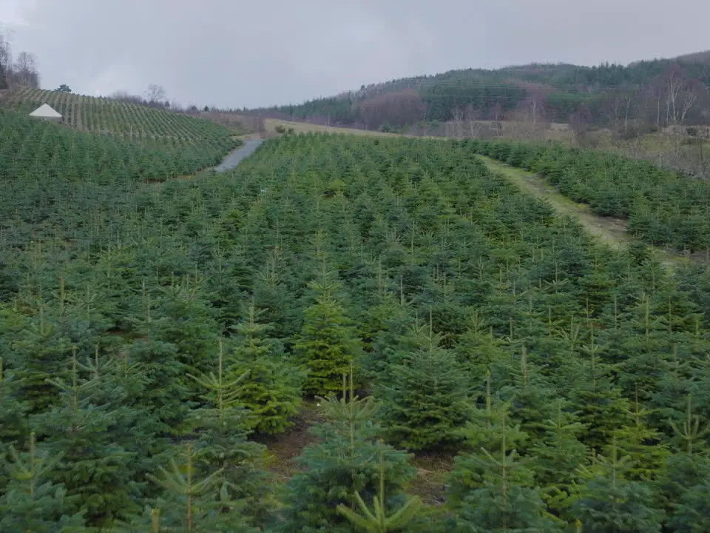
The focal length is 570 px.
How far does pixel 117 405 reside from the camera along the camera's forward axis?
6552 mm

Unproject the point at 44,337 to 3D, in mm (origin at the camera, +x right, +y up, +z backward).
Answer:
(-4035, -916, -7098)

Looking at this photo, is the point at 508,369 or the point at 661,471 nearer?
the point at 661,471

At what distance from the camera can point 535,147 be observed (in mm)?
39706

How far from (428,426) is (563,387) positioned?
2015 millimetres

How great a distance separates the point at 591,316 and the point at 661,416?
697 cm

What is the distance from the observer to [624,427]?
24.9 ft

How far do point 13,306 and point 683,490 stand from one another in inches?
405

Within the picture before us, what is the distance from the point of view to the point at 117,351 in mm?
9845

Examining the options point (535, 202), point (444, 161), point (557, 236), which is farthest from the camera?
point (444, 161)

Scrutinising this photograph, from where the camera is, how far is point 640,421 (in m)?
7.80

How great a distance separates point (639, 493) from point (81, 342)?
689 cm

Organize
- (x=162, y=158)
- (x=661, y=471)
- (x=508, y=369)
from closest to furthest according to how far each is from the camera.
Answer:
(x=661, y=471)
(x=508, y=369)
(x=162, y=158)

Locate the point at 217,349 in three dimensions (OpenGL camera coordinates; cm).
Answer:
(-225, -134, -909)

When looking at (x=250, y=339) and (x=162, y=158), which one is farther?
(x=162, y=158)

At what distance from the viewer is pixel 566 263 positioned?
16.0 meters

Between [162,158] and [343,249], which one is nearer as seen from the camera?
[343,249]

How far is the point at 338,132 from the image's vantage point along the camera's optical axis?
252ft

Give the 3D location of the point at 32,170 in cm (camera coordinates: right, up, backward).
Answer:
(-2249, 668, -3805)

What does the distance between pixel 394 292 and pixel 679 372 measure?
17.8 feet

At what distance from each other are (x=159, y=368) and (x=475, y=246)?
1188 cm

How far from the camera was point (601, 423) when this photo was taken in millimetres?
7900

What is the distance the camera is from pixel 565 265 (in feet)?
52.6
